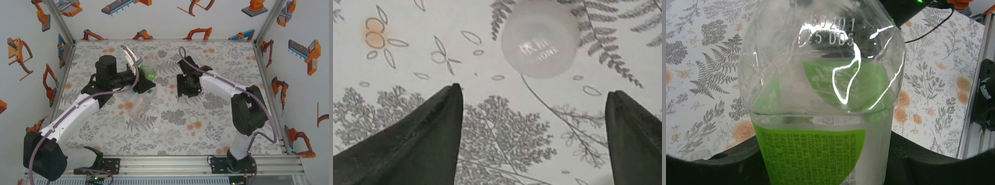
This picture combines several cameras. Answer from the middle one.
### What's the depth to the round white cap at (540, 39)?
197 millimetres

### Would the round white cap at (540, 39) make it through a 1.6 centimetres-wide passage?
No

